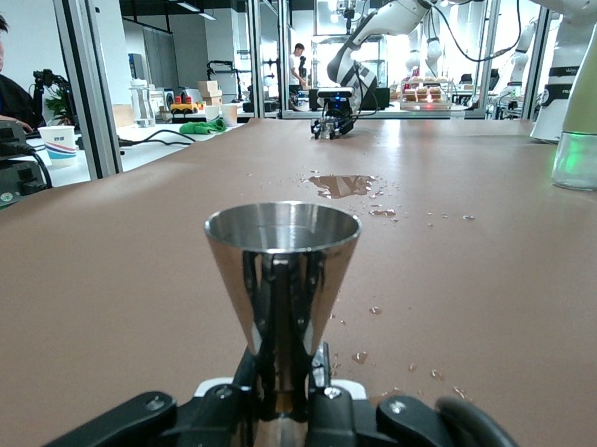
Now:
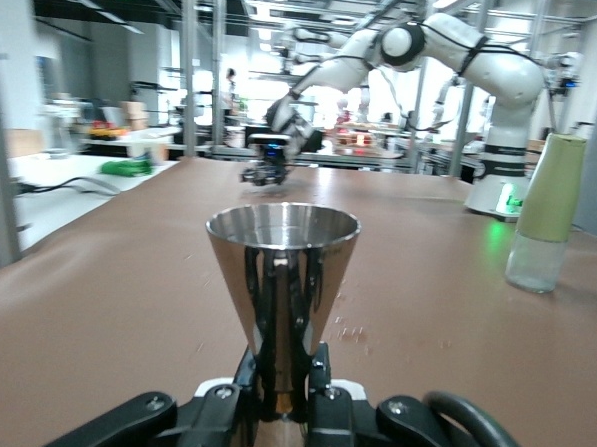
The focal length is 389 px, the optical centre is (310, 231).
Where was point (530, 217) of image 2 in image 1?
[576, 113]
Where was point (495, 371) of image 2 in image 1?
[513, 233]
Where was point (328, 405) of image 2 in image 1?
on the gripper
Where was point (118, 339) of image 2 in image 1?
[189, 214]
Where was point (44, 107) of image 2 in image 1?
[133, 81]
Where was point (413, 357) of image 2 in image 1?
[436, 225]
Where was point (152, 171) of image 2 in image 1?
[225, 129]
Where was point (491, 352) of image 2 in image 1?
[515, 224]
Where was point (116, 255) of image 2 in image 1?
[191, 175]
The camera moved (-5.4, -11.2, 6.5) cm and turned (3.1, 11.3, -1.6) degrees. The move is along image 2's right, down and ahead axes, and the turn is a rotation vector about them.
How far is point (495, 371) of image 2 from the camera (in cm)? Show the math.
In image 1: (513, 233)
Lens distortion: small
With the camera's turn undone = (513, 233) rotated by (-3.1, -11.3, 1.6) degrees = (423, 257)
Disparity in y = 257 − 371 = -114 px
Pixels from centre = 257 − 231 = 26 px
Depth = (focal length × move down − pixels from centre × move ahead) / disparity = (389 × (-11.2) − 26 × 6.5) / (-114) = (-4356.8 − 169) / (-114) = -4525.8 / (-114) = 39.7 cm
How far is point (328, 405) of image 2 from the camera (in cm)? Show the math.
In image 1: it moves with the camera, so can't triangulate
Depth ≈ 11.6 cm
